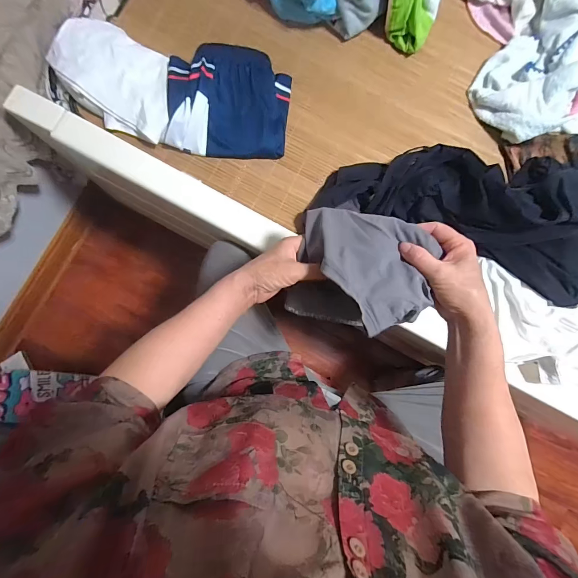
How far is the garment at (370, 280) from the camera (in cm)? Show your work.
Opposite edges: (298, 254), (442, 254)
Actual size ≈ 17.6 cm
Size in pixels = 442 - 298 = 144 px
Focal length ≈ 320 px
Depth = focal length · actual size / size in pixels = 320 · 17.6 / 144 = 39.1 cm
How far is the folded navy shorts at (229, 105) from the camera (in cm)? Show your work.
Opposite edges: (167, 101), (290, 101)
Actual size ≈ 23.9 cm
Size in pixels = 290 - 167 = 123 px
Depth = focal length · actual size / size in pixels = 320 · 23.9 / 123 = 62.2 cm
